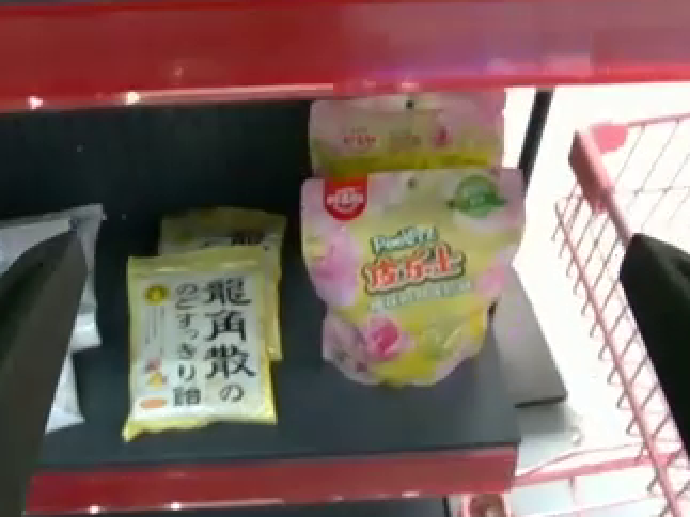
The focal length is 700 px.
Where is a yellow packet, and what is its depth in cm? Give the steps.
Position in the image: (197, 291)
Edges: (132, 345), (264, 338)
Size in the image = √((264 − 132)² + (345 − 338)²) = 132 px
True size ≈ 12.0 cm
Depth = focal length × true size ÷ size in the image = 700 × 12.0 ÷ 132 = 63.6 cm
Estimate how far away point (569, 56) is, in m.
0.279
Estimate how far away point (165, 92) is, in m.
0.274
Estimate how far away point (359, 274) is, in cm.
54.7
